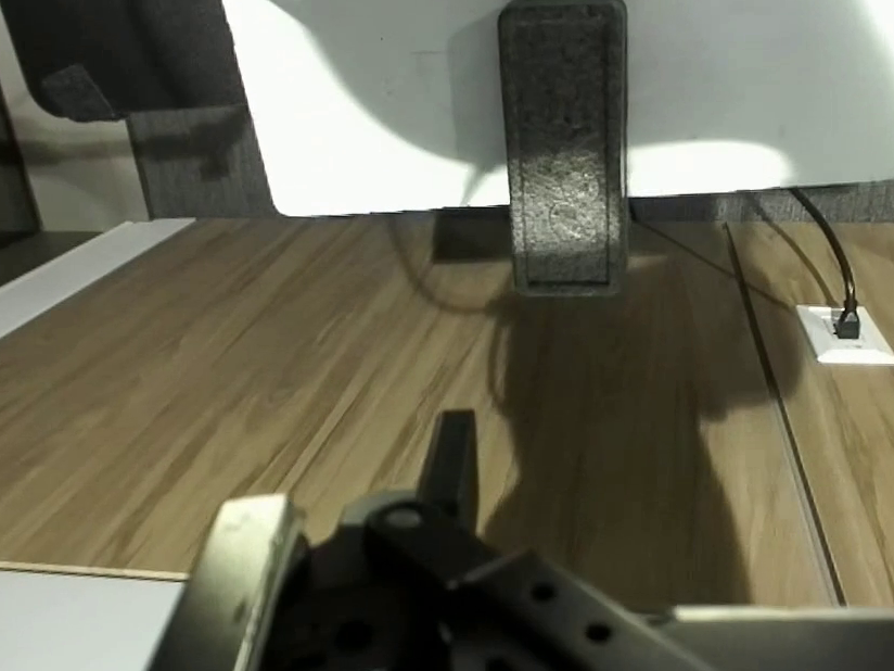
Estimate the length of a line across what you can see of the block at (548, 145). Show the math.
Actual size ≈ 5.0 cm
Endpoints: (505, 145), (626, 145)
Size in pixels = 626 − 505 = 121 px
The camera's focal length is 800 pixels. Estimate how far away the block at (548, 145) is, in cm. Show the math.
Depth = focal length × actual size ÷ size in pixels = 800 × 5.0 ÷ 121 = 33.1 cm
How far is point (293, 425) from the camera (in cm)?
75.0
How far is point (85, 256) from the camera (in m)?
1.23
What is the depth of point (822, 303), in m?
0.98
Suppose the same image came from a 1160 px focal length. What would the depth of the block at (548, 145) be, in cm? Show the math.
Depth = focal length × actual size ÷ size in pixels = 1160 × 5.0 ÷ 121 = 47.9 cm
